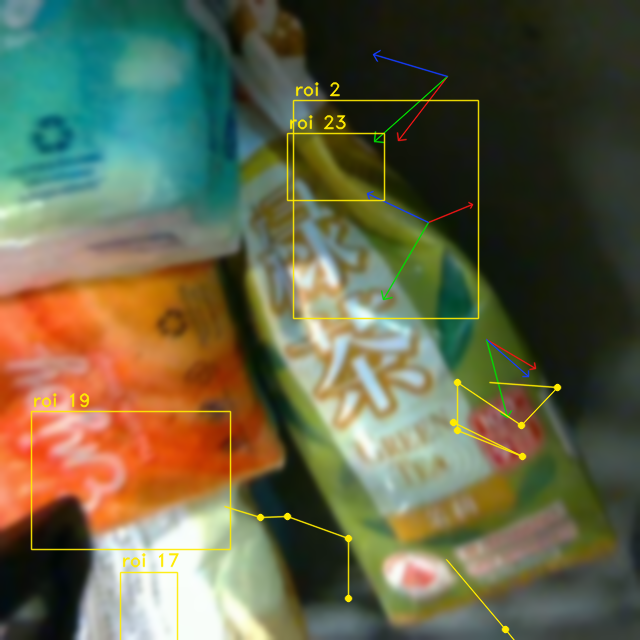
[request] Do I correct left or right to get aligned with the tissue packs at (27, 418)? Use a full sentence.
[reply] Measured against the claw, the tissue packs at (27, 418) lies left.
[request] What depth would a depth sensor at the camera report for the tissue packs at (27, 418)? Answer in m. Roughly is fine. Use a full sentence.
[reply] From where the picture was taken, the tissue packs at (27, 418) is about 0.12 m away.
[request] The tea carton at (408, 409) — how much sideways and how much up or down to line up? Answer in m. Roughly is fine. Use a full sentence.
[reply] To aim the arm at the tea carton at (408, 409), jog it 0.01 m to the right and 0.01 m up.
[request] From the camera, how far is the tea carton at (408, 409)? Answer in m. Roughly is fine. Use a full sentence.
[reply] The camera is separated from the tea carton at (408, 409) by 0.11 m.
